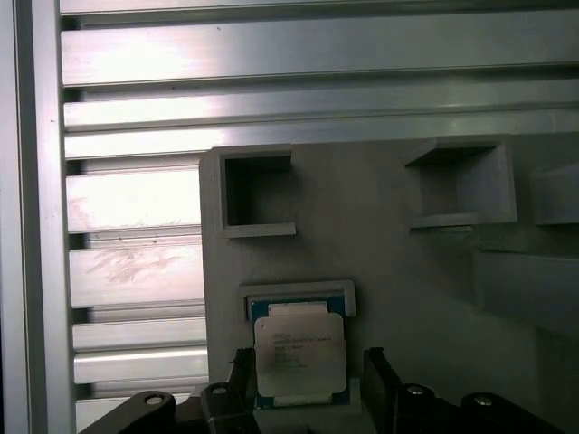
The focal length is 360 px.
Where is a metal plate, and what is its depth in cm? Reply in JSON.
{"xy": [105, 56], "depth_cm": 19.4}
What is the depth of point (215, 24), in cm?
19.6
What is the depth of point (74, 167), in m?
0.19
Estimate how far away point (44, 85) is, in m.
0.19
